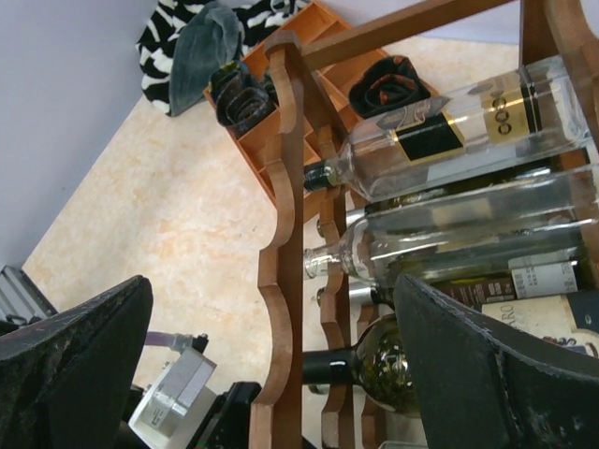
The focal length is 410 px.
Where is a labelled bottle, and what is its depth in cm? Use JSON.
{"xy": [505, 122], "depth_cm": 30.8}
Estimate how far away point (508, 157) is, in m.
0.329
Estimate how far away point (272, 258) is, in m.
0.266
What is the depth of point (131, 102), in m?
0.988
